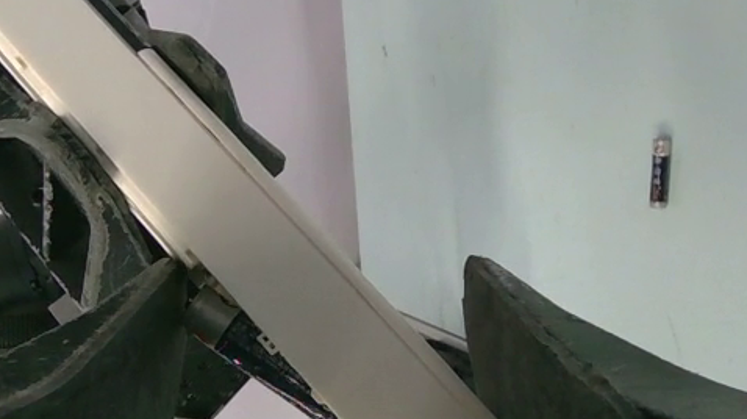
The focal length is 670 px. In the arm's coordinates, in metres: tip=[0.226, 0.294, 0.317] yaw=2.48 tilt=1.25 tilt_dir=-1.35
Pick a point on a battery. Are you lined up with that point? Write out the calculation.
Battery: pixel (658, 196)
Going straight down, the gripper lands: right of the image
Gap right in the image: about -0.157 m
Gap up in the image: about -0.045 m
Image right, in the arm's axes = (cos(yaw), sin(yaw)) = (cos(2.48), sin(2.48)) = (-0.789, 0.614)
Image up, in the arm's axes = (-sin(yaw), cos(yaw)) = (-0.614, -0.789)
Move = gap right * image right + gap up * image up = -0.157 * (-0.789, 0.614) + (-0.045) * (-0.614, -0.789) = (0.152, -0.061) m
Goal = tip + move = (0.226, 0.294) + (0.152, -0.061) = (0.378, 0.233) m
Length of the move = sqrt(0.152^2 + (-0.061)^2) = 0.164 m
Lined up (within 0.02 m)? 0.164 >= 0.02, so no
